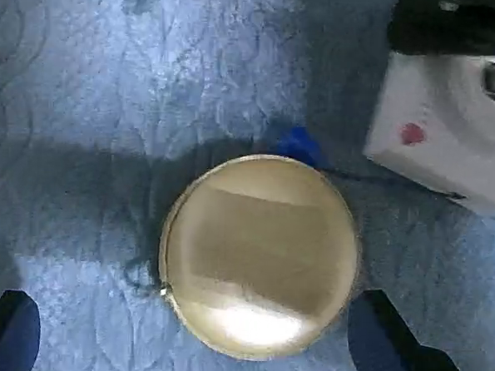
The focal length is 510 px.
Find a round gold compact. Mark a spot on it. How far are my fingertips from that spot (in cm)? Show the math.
Where the fingertips would meet: pixel (188, 298), depth ≈ 13.1 cm
Round gold compact: pixel (259, 245), depth ≈ 12.3 cm
Ahead = object depth - fingertip depth = 12.3 - 13.1 = -0.8 cm
Right of the fingertips ≈ 1.7 cm
Down from the fingertips ≈ -1.5 cm
Straight-line distance = √(ahead² + right² + down²) = √((-0.8)² + 1.7² + (-1.5)²) = 2.4 cm
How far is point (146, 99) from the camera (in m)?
0.14
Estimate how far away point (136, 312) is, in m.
0.13
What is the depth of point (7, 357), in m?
0.10
